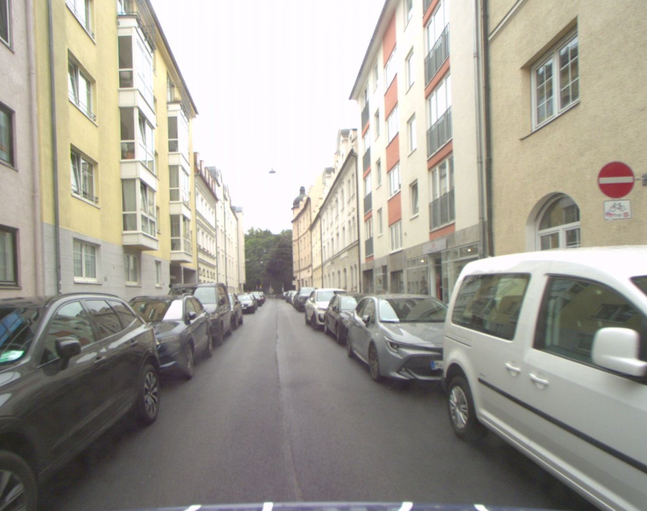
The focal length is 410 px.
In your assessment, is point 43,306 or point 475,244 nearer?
point 43,306

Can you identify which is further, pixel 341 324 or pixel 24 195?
pixel 341 324

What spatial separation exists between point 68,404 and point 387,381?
4410 millimetres

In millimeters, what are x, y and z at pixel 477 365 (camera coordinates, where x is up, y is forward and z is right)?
(-1002, 3850, 1353)

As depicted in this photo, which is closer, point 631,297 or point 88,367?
point 631,297

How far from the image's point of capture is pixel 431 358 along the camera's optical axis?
610cm

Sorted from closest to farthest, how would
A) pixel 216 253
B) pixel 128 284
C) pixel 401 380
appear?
pixel 401 380
pixel 128 284
pixel 216 253

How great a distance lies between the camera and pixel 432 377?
5.92 m

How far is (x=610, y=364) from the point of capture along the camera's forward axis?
7.29ft

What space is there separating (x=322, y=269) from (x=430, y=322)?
146 ft

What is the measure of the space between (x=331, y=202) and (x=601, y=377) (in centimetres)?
4131

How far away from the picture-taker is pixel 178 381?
271 inches

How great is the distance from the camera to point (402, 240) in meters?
19.5

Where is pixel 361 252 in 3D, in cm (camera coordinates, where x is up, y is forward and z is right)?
(13, 2883, 236)

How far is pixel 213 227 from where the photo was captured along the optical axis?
3675cm

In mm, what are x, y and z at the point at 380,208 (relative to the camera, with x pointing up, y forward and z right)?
(2478, 23670, 2926)

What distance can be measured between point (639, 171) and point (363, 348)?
5.14m

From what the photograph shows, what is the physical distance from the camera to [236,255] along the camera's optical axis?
5784cm

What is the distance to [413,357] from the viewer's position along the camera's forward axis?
613 centimetres

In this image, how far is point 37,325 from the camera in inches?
121

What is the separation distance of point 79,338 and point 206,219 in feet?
107

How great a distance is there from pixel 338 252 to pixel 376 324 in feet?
107

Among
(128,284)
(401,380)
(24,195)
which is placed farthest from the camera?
(128,284)
